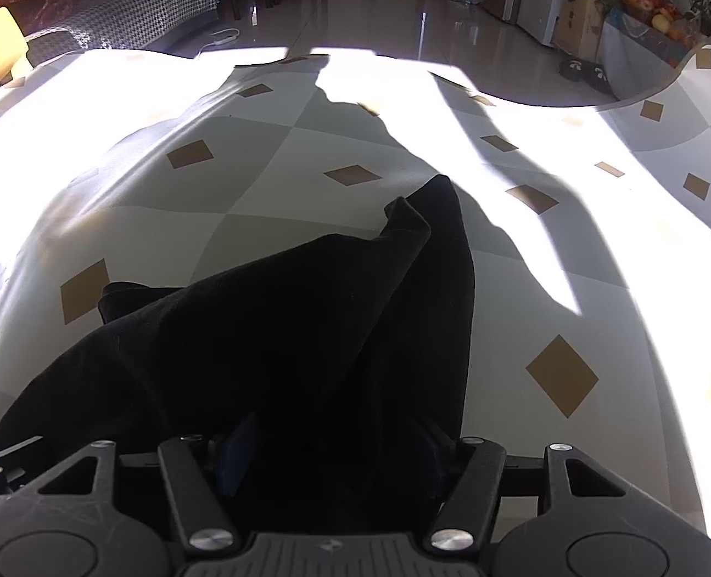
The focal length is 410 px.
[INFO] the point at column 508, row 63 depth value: 64.9 in.
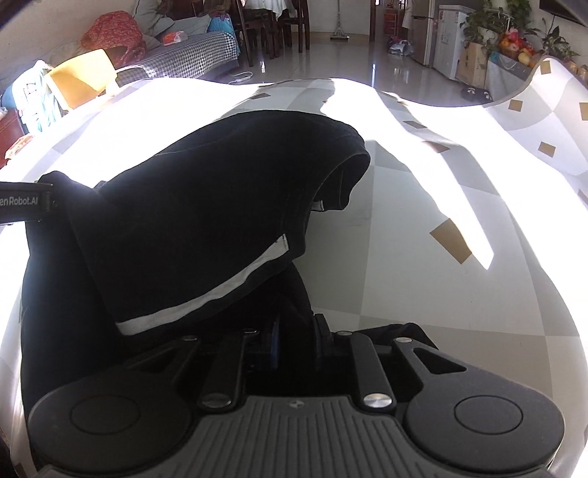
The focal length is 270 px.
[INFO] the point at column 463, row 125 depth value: 19.3 in.
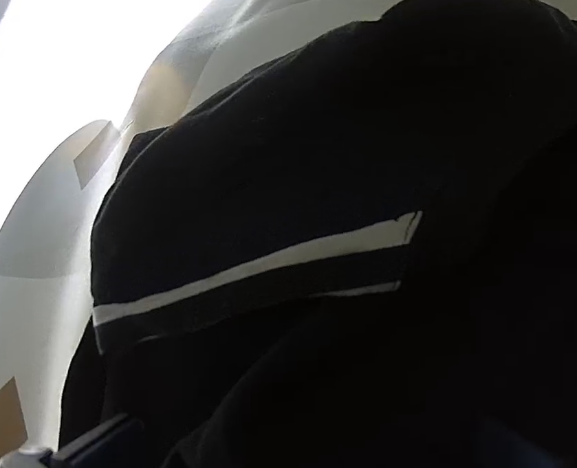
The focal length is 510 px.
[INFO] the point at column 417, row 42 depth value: 5.1 in.
